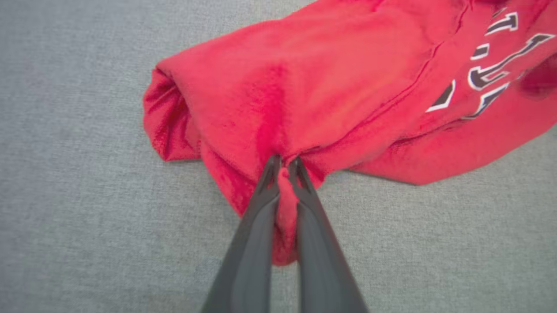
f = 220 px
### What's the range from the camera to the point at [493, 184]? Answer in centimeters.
15.3

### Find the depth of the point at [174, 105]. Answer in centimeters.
12.9

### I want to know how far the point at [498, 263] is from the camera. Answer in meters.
0.139

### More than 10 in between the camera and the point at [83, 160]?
nope

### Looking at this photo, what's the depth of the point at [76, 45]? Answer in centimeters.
15.6

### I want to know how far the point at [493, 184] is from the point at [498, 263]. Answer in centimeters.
5.5

